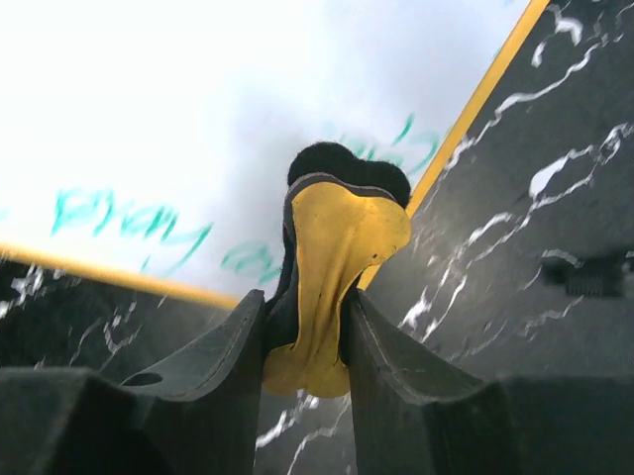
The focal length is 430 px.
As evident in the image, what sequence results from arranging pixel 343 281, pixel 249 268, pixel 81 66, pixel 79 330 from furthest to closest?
pixel 79 330 → pixel 249 268 → pixel 81 66 → pixel 343 281

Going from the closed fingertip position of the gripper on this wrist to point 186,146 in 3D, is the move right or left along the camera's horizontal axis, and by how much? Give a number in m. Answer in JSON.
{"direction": "left", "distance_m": 0.056}

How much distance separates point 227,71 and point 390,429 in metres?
0.18

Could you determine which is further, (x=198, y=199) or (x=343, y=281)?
(x=198, y=199)

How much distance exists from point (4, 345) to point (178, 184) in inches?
6.28

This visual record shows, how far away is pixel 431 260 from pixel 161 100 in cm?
15.9

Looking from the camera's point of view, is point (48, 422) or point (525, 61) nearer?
point (48, 422)

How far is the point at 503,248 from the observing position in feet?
0.78

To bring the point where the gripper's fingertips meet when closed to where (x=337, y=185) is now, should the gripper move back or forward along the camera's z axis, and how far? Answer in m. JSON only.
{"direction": "back", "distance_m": 0.026}

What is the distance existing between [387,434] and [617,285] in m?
0.23

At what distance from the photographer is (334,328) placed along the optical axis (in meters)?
0.10

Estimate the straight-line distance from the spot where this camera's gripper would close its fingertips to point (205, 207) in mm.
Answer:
87

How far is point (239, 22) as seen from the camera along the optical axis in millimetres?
183

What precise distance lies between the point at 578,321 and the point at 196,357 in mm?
231

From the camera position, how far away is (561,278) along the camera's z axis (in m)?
0.24

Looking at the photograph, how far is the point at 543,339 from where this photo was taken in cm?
24.0

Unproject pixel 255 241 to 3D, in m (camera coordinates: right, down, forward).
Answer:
(-0.032, 0.002, 0.221)

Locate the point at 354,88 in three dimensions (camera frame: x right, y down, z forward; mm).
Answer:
(17, -68, 198)

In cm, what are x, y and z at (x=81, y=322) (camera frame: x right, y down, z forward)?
(-13.9, 5.0, 24.9)

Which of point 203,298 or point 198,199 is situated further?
point 203,298

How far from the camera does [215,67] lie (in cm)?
18.7

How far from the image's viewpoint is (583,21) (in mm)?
226

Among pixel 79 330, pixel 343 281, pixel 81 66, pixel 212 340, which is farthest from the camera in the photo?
pixel 79 330

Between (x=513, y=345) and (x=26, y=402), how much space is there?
252 millimetres

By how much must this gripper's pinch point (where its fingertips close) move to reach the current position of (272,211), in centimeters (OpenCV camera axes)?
(-1.8, -3.4, 6.6)

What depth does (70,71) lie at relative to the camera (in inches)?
7.09

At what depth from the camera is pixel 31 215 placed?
0.20m
